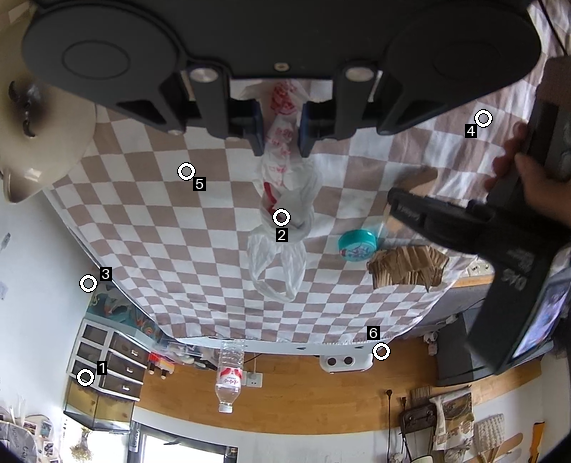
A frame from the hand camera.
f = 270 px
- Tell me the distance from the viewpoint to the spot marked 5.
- Approx. 10.1 in
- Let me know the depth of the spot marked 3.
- Approx. 37.9 in
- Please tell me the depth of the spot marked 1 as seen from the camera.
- Approx. 27.7 in
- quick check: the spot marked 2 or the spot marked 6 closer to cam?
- The spot marked 2
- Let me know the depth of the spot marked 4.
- Approx. 7.1 in
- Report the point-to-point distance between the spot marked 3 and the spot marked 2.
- Approx. 48.8 in
